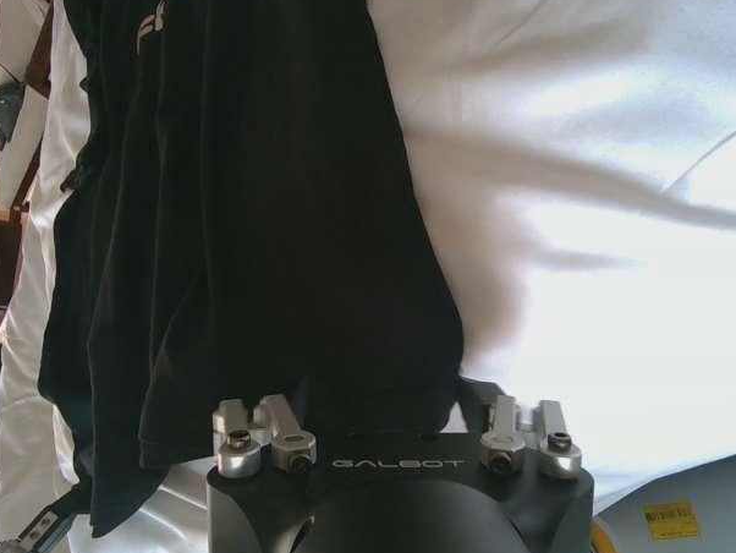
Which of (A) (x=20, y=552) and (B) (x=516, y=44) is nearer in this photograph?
(B) (x=516, y=44)

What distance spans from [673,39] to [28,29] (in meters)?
4.011

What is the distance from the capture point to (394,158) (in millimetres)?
229

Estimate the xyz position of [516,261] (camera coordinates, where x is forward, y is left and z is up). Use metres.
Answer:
(0.203, -0.063, 0.006)

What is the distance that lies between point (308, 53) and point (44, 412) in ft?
1.779

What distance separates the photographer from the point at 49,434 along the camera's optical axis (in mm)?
540

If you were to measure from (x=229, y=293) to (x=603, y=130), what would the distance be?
0.663 ft

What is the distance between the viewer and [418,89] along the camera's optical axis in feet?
0.745

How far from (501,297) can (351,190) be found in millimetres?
89

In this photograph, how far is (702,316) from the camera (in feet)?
0.626

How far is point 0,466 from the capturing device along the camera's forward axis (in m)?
0.528

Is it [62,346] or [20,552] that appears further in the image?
[62,346]

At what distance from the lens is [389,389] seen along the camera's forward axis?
225 mm

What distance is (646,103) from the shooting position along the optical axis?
17.3cm

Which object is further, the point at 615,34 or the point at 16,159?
the point at 16,159

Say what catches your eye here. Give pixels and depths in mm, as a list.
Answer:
- T-shirt (268,204): 269 mm

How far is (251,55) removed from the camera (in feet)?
1.026

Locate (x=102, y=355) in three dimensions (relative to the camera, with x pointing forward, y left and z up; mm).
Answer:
(351, 198, -59)
